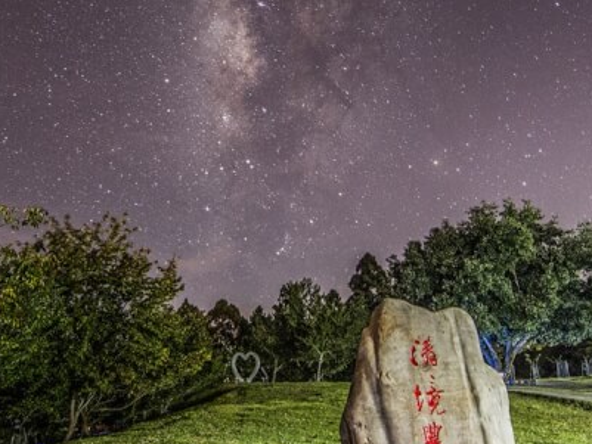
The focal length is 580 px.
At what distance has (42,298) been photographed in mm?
22330

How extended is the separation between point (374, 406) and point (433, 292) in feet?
112

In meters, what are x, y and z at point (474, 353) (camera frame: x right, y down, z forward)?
(2.71, 2.02, 9.01)

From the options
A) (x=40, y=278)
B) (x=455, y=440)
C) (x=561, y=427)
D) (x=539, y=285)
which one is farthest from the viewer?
(x=539, y=285)

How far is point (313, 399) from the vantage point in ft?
106

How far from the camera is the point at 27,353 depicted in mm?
21652

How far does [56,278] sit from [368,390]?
64.9ft

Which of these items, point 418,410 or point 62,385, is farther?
point 62,385

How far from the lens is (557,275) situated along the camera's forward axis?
39237mm

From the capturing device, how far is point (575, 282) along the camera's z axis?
133 feet

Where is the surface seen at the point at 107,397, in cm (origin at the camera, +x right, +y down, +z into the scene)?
(-1120, 1040, 3366)

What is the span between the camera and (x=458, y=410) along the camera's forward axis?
8445 millimetres

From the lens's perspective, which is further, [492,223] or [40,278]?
[492,223]

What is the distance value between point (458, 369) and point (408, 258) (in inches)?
2104

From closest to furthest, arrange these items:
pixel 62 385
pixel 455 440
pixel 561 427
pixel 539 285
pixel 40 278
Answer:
pixel 455 440 < pixel 40 278 < pixel 561 427 < pixel 62 385 < pixel 539 285

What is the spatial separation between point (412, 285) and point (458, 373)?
3500cm

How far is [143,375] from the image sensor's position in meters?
27.6

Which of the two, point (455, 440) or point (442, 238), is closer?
point (455, 440)

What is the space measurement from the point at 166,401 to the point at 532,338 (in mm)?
26273

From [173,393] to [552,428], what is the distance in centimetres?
2929

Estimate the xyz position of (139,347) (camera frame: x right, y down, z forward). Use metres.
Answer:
(-7.15, 5.72, 25.95)

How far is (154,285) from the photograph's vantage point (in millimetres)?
27363

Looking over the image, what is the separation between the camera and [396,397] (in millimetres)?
8524
